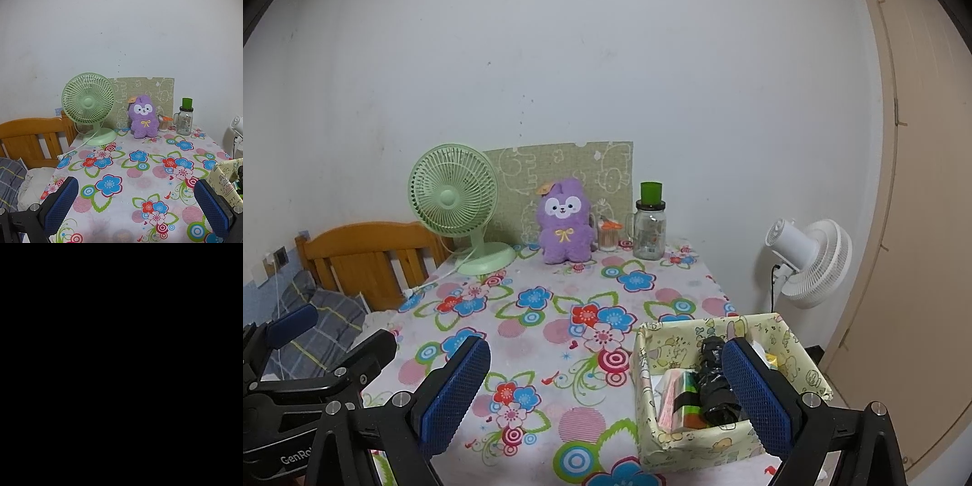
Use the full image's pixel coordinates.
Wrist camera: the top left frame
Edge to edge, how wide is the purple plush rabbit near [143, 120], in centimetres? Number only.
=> 13
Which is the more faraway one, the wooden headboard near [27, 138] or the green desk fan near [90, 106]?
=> wooden headboard
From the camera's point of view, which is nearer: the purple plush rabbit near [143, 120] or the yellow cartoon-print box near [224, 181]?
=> yellow cartoon-print box
